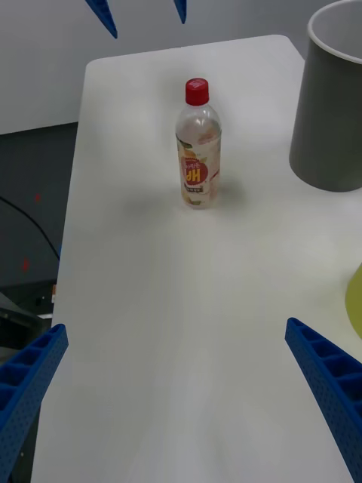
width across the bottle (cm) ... 6.0
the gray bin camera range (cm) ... 41.5
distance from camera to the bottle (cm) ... 41.2
